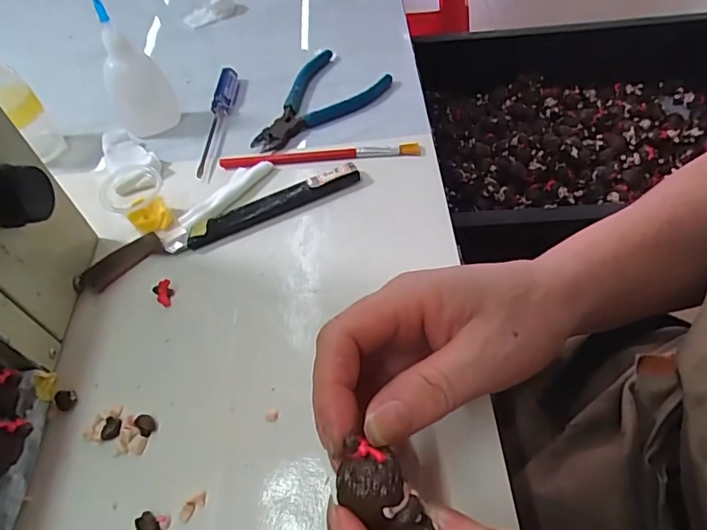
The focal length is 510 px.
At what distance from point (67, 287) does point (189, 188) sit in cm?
10.4

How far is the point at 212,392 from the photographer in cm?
27.2

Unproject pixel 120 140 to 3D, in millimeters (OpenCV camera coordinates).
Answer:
(-178, -95, 390)

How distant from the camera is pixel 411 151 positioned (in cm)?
36.0

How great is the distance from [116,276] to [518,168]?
1.732ft

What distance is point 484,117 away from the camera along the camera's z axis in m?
0.76

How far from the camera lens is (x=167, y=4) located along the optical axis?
1.43 m

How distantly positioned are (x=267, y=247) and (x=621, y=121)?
61.3 centimetres

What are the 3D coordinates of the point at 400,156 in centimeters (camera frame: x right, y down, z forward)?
(3.4, -7.7, 36.0)

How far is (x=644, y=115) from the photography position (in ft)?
2.48

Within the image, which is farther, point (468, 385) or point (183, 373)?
point (183, 373)

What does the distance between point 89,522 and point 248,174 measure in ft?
0.73

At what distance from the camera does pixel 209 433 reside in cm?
25.7

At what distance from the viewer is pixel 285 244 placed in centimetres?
32.7

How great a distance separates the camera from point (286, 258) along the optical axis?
32.2 cm

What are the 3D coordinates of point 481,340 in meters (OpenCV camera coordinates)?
(0.050, 0.030, 0.199)

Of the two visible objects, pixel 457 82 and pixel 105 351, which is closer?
pixel 105 351

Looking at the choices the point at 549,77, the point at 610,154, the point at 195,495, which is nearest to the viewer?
the point at 195,495

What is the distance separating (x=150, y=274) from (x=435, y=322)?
0.646ft

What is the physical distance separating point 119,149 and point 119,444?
22.6 centimetres

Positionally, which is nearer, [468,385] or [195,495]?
[468,385]

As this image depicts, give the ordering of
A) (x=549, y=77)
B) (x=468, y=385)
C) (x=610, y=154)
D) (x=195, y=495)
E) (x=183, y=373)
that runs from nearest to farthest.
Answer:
1. (x=468, y=385)
2. (x=195, y=495)
3. (x=183, y=373)
4. (x=610, y=154)
5. (x=549, y=77)

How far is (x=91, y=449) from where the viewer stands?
10.16 inches
